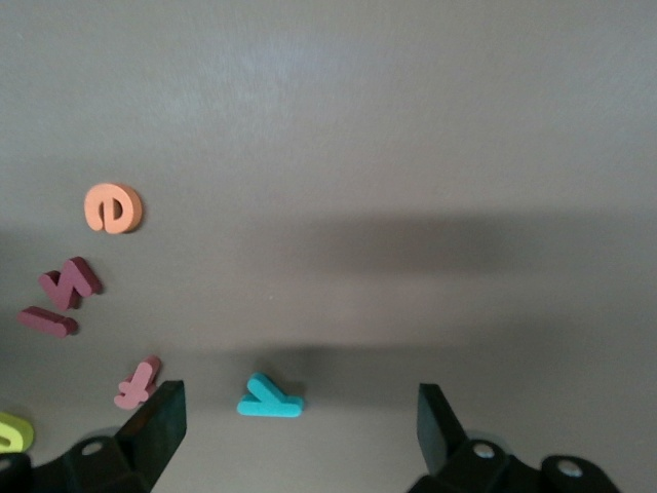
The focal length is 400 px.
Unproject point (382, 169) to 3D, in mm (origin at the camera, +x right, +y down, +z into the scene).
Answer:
(25, -38, 193)

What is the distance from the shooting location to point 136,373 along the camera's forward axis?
21.6cm

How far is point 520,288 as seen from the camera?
20.0 centimetres

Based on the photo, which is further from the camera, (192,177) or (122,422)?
(122,422)

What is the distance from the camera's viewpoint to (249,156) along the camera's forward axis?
196 mm

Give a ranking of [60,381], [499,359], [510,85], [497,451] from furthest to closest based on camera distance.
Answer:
1. [60,381]
2. [499,359]
3. [510,85]
4. [497,451]

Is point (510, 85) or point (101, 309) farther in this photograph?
point (101, 309)

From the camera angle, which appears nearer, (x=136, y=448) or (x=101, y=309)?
(x=136, y=448)

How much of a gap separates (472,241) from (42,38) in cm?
23.2

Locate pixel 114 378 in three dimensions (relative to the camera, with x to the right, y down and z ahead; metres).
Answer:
(-0.125, 0.075, 0.227)

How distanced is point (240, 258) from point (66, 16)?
0.14 metres

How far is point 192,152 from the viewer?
0.647ft

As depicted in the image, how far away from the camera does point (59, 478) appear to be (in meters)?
0.10

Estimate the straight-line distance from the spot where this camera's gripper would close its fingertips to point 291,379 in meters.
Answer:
0.06

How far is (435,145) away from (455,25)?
0.175 ft

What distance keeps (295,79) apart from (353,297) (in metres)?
0.11

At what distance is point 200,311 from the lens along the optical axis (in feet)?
0.70

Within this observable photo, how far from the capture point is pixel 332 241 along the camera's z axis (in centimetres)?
20.1

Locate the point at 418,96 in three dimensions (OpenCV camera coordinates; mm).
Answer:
(41, -71, 185)

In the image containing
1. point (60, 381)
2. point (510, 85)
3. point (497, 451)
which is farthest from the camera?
point (60, 381)

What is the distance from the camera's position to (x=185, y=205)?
8.00 inches

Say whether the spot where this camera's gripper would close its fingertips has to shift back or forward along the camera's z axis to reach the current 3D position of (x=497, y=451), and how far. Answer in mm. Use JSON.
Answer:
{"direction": "back", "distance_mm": 61}

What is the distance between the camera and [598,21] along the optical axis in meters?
0.17

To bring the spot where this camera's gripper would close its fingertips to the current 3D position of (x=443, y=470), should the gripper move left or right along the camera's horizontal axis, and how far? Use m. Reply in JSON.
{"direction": "right", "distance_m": 0.038}

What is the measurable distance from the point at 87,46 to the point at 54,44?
1.6cm

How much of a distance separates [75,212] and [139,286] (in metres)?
0.05

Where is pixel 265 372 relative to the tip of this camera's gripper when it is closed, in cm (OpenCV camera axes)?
(-2.6, 0.9, 5.5)
